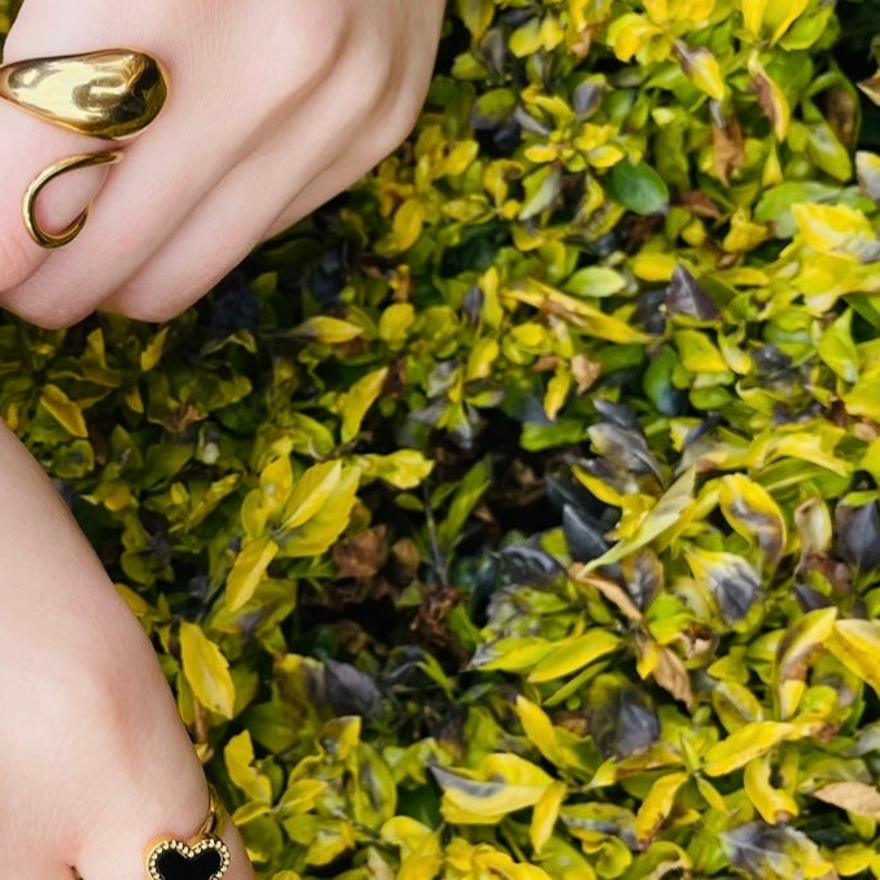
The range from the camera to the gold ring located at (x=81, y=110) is 30.7 centimeters.
